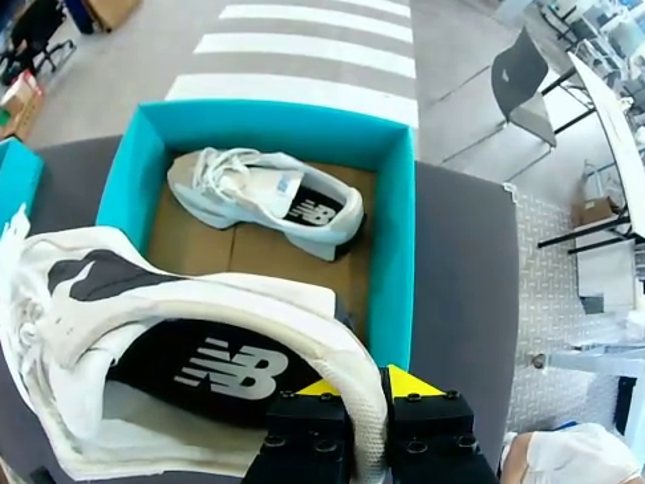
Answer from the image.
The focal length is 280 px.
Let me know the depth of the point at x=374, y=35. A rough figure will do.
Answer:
Estimated at 1.6 m.
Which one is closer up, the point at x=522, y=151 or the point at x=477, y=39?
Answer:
The point at x=522, y=151 is nearer the lens.
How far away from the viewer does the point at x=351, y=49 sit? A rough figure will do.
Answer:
I'd estimate 1.5 m.
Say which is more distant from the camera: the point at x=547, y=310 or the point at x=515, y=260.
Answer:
The point at x=547, y=310 is the farther one.
